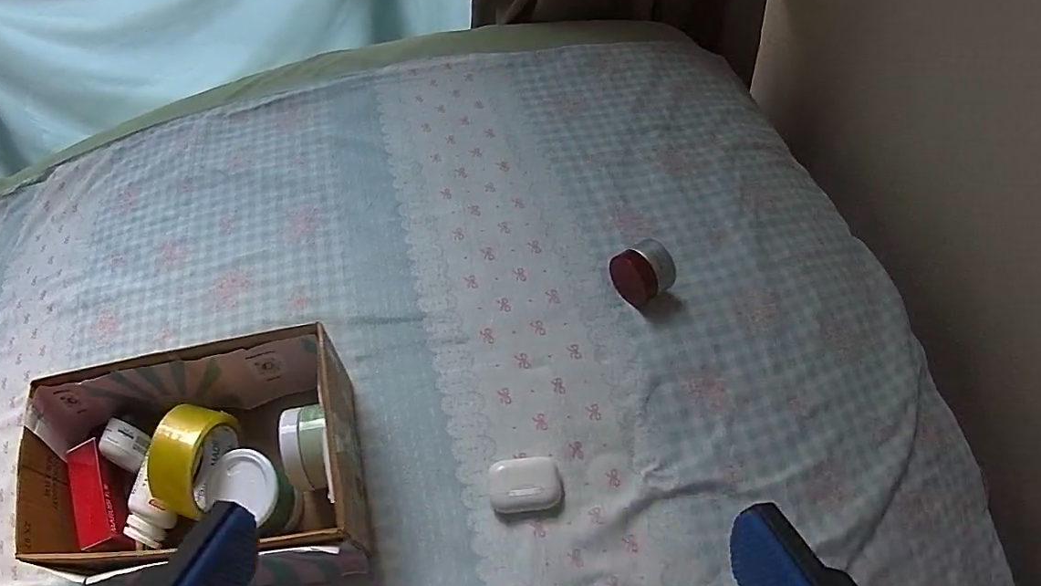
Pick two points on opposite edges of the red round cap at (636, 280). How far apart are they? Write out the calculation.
Physical span ≈ 5.2 cm
Edges: (616, 255), (650, 299)
Span in the image = √((650 − 616)² + (299 − 255)²) = 56 px
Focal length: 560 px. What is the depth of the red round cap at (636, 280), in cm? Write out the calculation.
Depth = focal length × physical span ÷ span in the image = 560 × 5.2 ÷ 56 = 52.0 cm
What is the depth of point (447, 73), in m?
0.695
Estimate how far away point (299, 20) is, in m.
0.870
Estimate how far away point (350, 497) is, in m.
0.378
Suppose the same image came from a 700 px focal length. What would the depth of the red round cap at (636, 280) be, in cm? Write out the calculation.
Depth = focal length × physical span ÷ span in the image = 700 × 5.2 ÷ 56 = 65.0 cm
